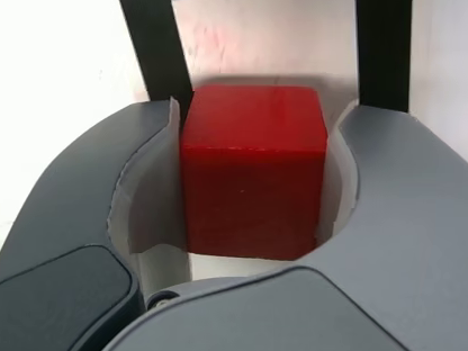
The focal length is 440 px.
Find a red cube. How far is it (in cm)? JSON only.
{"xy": [254, 201], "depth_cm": 12.2}
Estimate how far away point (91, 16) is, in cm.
16.0
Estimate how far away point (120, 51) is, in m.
0.166
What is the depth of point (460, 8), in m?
0.145
